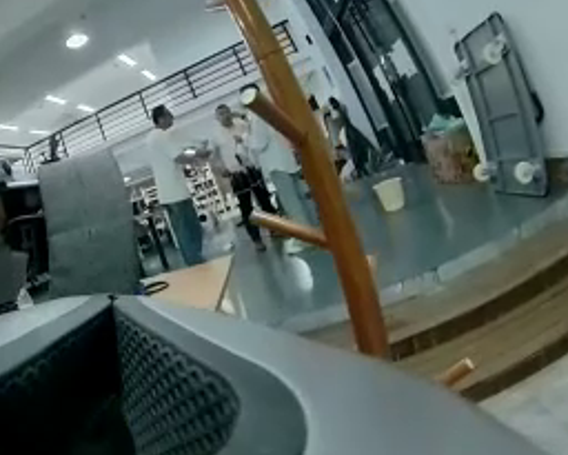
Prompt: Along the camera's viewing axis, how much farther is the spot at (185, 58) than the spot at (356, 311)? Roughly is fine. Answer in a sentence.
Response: The spot at (185, 58) is more remote from the camera than the spot at (356, 311) by 427 cm.

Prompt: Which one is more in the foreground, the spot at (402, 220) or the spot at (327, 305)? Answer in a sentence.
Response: Checking the spot at (402, 220) against the spot at (327, 305), the one with less depth is the spot at (327, 305).

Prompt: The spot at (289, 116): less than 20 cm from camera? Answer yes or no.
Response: no

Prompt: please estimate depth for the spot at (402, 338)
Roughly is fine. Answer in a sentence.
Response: The camera is separated from the spot at (402, 338) by 168 cm.

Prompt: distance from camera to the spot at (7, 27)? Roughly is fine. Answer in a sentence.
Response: Along the camera's viewing axis, the spot at (7, 27) is 143 cm out.

